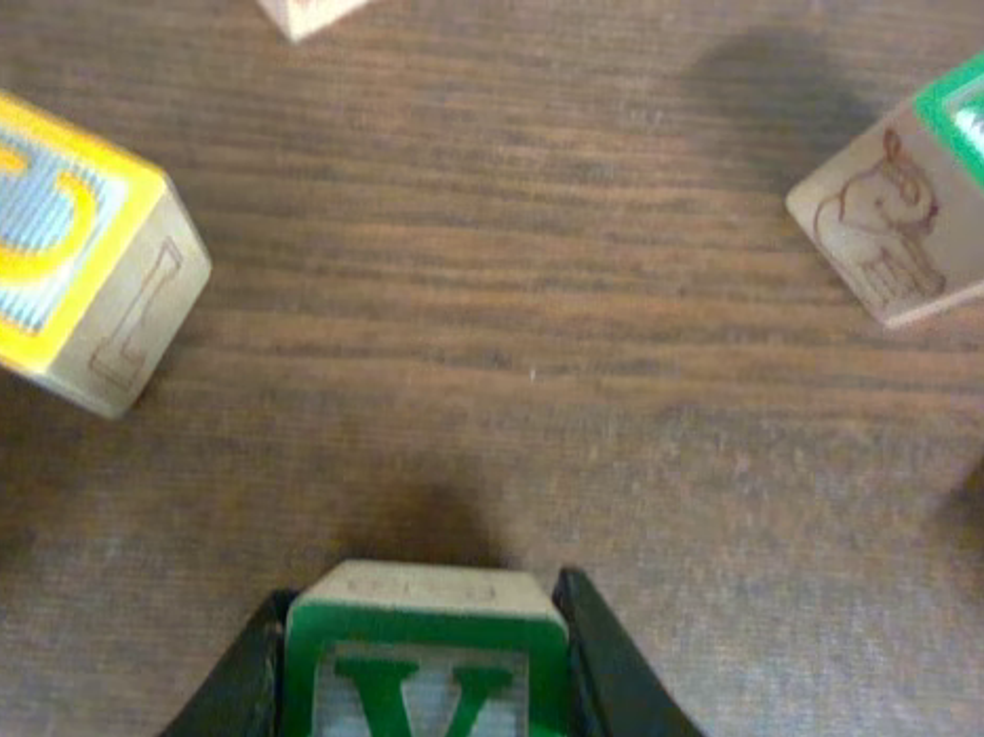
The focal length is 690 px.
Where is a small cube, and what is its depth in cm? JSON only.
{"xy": [426, 670], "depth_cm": 7.4}
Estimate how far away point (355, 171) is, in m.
0.124
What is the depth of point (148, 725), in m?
0.100
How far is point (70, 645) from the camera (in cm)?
10.1
